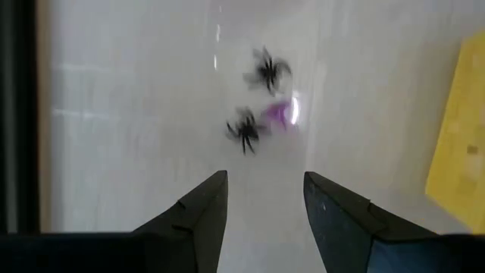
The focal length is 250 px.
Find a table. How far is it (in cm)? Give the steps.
Position in the image: (136, 152)
Edge pixels: (51, 136), (436, 136)
Apparent size = 436 - 51 = 385 px
Real size ≈ 29.3 cm
Depth = focal length * real size / apparent size = 250 * 29.3 / 385 = 19.0 cm
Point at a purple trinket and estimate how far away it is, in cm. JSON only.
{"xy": [280, 114], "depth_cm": 18.4}
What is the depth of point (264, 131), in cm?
18.4
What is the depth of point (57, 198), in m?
0.181
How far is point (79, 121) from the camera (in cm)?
17.5
